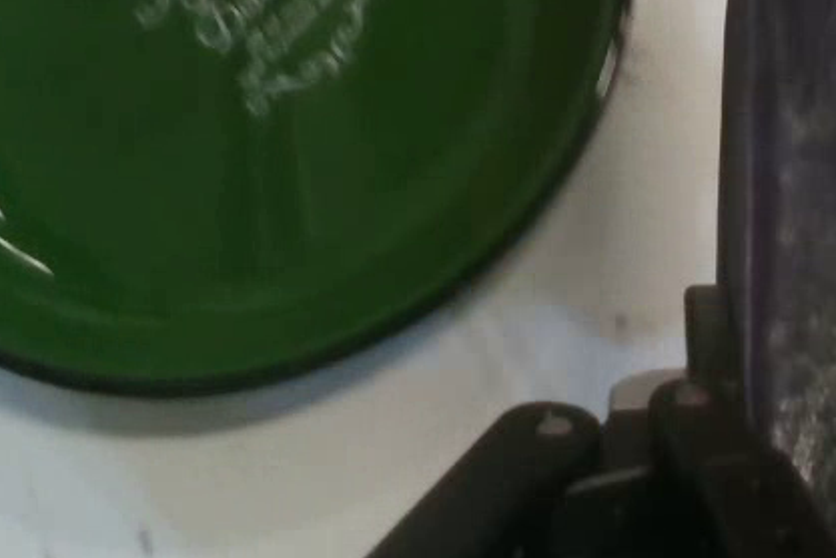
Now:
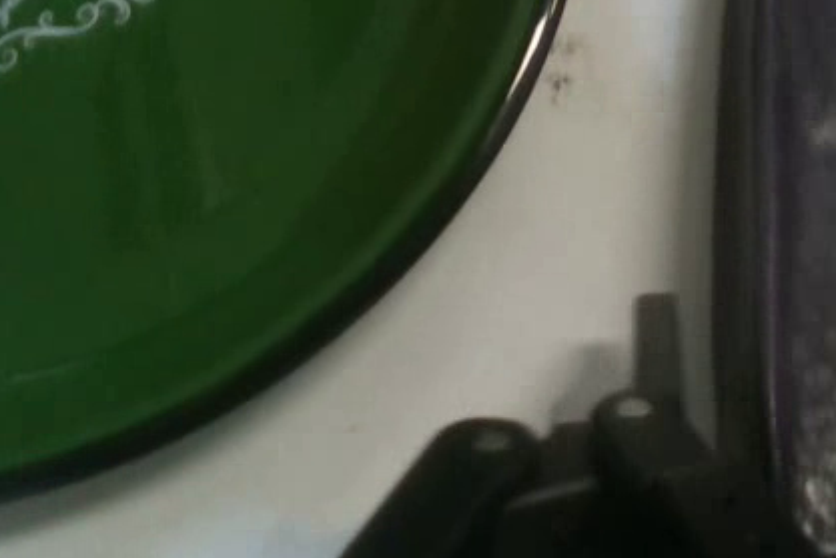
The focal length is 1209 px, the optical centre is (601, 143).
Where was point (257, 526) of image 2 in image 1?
[471, 392]
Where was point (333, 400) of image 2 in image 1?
[508, 307]
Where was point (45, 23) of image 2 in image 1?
[282, 79]
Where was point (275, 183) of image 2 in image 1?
[451, 170]
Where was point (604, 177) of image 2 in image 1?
[669, 142]
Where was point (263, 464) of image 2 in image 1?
[469, 352]
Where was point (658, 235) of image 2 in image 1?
[710, 177]
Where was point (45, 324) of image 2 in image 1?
[317, 276]
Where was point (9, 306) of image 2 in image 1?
[291, 268]
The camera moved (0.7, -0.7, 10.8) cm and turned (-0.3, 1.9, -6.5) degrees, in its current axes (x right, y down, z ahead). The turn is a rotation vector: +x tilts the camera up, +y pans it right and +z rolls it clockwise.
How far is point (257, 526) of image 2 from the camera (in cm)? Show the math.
Same point in image 1: (471, 392)
Lens distortion: small
With the camera's turn undone = (471, 392) rotated by (0.3, -1.9, 6.5) degrees = (403, 368)
Disparity in y = 368 - 526 = -158 px
Pixels from centre = 368 - 143 = 225 px
Depth = (focal length * move down - pixels from centre * move ahead) / disparity = (1209 * (-0.7) - 225 * 10.8) / (-158) = (-846.3 - 2430) / (-158) = -3276.3 / (-158) = 20.7 cm
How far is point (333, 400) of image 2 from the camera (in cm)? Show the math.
Same point in image 1: (508, 307)
Lens distortion: small
With the camera's turn undone = (508, 307) rotated by (0.3, -1.9, 6.5) degrees = (450, 287)
Disparity in x = 450 - 333 = 117 px
Pixels from centre = 450 - 601 = -151 px
Depth = (focal length * move right - pixels from centre * move ahead) / disparity = (1209 * 0.7 - (-151) * 10.8) / 117 = (846.3 - (-1630.8)) / 117 = 2477.1 / 117 = 21.2 cm
